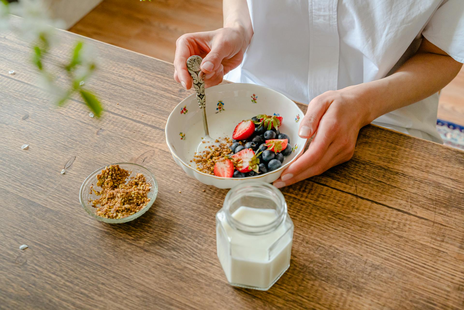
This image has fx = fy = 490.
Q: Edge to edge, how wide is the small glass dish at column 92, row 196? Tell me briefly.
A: The small glass dish at column 92, row 196 is approximately 4.0 inches in width.
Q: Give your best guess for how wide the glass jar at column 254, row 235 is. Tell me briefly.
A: The width across the glass jar at column 254, row 235 works out to 3.3 inches.
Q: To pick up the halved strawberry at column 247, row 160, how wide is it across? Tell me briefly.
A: Width-wise, the halved strawberry at column 247, row 160 comes in at 1.3 inches.
